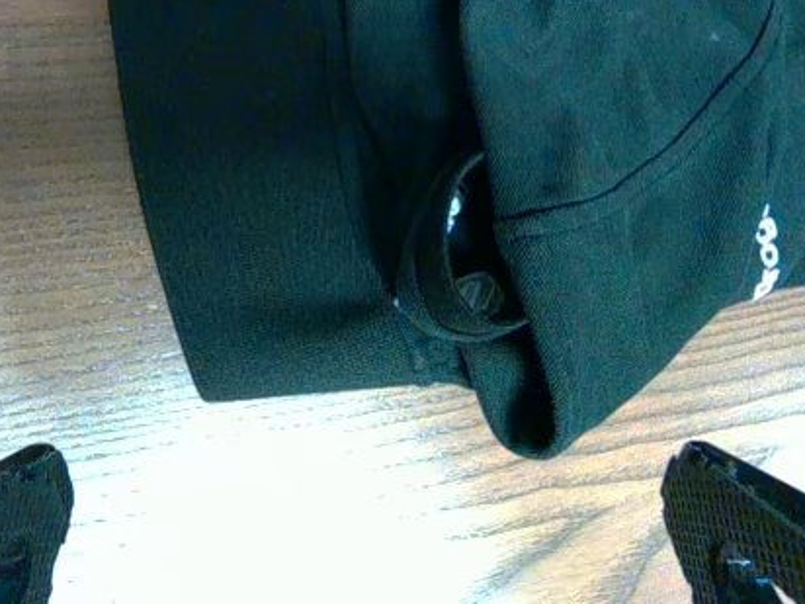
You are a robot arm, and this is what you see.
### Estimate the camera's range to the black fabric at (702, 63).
21.9 cm.

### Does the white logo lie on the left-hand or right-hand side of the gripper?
Right.

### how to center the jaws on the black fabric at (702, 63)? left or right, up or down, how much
Right: 11.6 cm; up: 3.5 cm.

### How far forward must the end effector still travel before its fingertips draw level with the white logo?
13.3 cm.

